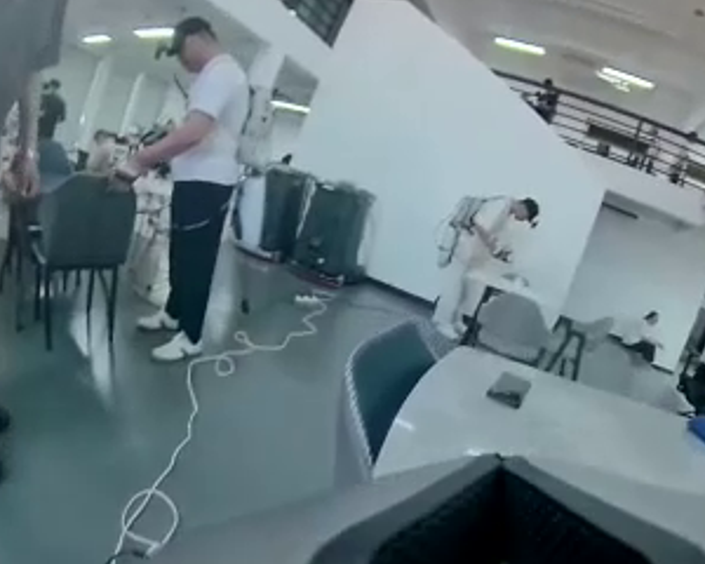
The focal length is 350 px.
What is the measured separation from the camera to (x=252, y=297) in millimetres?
2953

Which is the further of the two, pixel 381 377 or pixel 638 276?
pixel 638 276

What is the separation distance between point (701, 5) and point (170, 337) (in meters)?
7.36

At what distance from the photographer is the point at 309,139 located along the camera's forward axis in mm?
4542

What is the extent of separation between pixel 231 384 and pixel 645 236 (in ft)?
18.85

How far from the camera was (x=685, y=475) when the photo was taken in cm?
42.3

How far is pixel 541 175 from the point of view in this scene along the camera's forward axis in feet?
10.55

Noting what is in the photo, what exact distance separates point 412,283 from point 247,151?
268.0cm

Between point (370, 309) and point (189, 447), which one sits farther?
point (370, 309)

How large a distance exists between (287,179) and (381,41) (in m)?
2.04

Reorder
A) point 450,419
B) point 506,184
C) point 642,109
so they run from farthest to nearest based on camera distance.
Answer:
point 642,109 > point 506,184 > point 450,419

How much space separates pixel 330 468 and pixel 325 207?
110.29 inches

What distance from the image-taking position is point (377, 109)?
4.04 metres

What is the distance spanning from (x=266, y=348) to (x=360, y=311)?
1278 mm

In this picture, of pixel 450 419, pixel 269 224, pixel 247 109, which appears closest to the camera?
pixel 450 419

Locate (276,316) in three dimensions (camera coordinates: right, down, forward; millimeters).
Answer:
(-551, 241, 2700)

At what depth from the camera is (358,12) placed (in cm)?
415.5

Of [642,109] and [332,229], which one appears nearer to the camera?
[332,229]

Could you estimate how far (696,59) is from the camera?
3663 mm

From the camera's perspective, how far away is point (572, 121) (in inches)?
166.87

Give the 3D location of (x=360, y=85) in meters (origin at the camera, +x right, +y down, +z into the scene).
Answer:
(-0.024, -2.364, 4.140)

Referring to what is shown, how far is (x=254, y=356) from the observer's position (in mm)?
2054

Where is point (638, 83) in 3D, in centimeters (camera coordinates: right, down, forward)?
(546.3, -430.2, 509.7)
